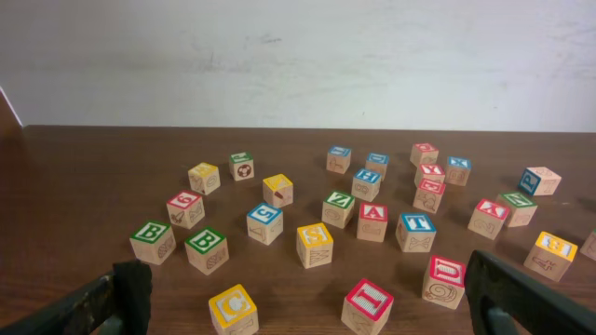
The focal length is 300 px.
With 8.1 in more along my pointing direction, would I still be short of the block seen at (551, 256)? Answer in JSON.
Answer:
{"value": false}
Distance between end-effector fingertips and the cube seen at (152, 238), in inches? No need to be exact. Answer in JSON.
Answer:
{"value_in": 10}
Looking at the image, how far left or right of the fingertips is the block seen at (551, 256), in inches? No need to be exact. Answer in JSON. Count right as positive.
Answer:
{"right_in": 10}
